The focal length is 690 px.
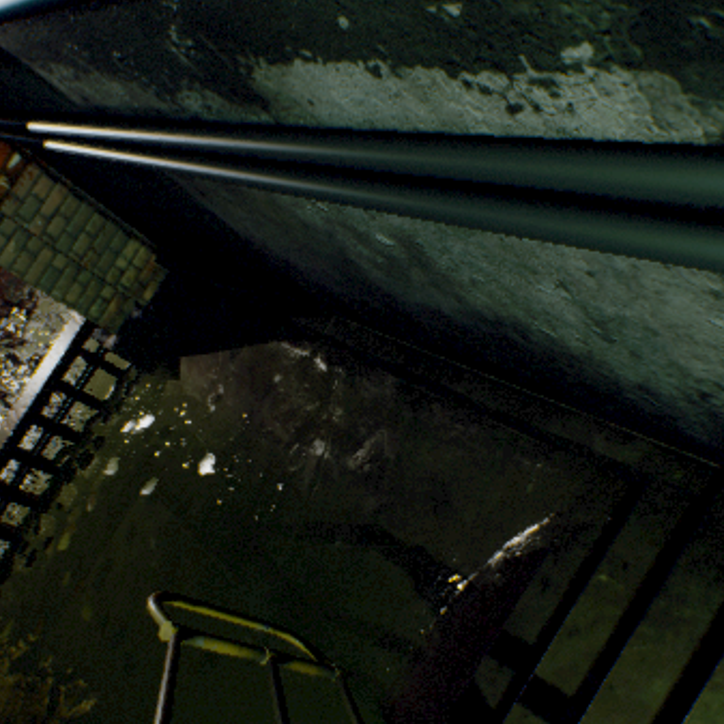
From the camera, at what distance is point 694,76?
0.79m

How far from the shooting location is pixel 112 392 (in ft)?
17.8

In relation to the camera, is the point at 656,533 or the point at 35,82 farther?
the point at 35,82

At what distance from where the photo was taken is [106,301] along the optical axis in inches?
193

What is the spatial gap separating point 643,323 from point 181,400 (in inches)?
153

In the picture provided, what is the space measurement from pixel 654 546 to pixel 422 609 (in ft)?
3.91

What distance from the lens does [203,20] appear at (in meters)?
1.33

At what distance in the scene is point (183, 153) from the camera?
197cm

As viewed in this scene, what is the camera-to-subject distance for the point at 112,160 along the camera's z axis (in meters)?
2.33

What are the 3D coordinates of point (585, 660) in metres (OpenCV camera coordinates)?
(0.68, 0.92, 2.02)

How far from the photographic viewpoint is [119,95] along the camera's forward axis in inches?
82.9

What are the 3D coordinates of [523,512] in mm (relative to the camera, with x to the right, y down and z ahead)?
(636, 606, 2679)

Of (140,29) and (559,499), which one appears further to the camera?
(559,499)

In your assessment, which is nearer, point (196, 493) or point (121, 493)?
point (196, 493)

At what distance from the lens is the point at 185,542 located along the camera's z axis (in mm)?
4377

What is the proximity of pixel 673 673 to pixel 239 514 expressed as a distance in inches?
108

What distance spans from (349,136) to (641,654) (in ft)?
4.96

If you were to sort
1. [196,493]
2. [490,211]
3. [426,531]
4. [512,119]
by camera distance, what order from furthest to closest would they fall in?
[196,493] > [426,531] > [490,211] > [512,119]

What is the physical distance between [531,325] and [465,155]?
86 cm

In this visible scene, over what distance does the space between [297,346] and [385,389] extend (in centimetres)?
76

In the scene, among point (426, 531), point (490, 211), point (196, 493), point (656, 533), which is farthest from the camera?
point (196, 493)

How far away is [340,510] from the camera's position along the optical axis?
349 centimetres

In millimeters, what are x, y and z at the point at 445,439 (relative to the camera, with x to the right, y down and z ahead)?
(366, 354, 3008)
